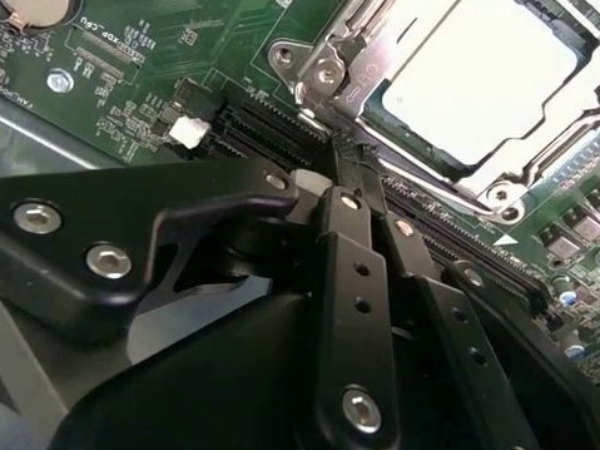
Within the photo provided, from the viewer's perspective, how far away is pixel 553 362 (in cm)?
9.8

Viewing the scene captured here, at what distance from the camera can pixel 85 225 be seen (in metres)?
0.075

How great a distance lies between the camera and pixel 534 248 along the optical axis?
179 mm

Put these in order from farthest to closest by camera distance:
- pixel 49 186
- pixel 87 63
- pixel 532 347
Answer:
pixel 87 63, pixel 532 347, pixel 49 186

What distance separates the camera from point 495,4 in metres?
0.122

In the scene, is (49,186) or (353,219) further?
(353,219)

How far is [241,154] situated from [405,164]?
2.08 inches

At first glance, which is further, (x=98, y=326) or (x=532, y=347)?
(x=532, y=347)

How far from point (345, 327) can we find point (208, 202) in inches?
1.40

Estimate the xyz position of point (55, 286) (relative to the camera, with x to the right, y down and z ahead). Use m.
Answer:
(-0.032, 0.008, 0.066)

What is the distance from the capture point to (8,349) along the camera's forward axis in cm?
7.0

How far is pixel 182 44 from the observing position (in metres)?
0.141

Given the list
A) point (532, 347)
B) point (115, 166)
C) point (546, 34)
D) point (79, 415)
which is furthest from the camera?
point (115, 166)

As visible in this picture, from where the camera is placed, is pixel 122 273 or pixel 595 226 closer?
pixel 122 273

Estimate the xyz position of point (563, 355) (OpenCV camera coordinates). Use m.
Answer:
(0.055, 0.027, 0.103)

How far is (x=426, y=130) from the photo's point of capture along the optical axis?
5.71 inches

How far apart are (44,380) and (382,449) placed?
0.142 feet

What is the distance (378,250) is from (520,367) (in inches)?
1.53

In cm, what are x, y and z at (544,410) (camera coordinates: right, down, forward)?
(4.6, 3.5, 9.4)

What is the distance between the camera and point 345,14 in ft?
0.423

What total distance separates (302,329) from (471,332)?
32mm

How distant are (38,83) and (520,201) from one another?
0.525 ft

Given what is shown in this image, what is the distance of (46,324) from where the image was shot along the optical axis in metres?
0.069
